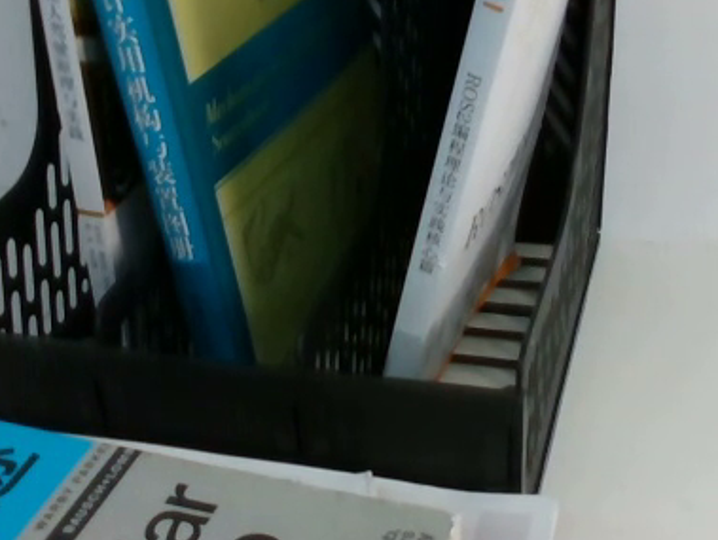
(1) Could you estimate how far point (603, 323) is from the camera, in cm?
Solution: I'd say 58.3 centimetres.
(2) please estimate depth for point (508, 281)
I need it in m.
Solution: That's 0.609 metres.
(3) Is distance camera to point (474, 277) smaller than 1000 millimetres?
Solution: yep
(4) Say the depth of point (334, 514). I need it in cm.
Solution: I'd estimate 34.2 centimetres.
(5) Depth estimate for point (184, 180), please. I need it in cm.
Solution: About 46.2 centimetres from the camera.
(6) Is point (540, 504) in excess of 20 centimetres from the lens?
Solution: yep
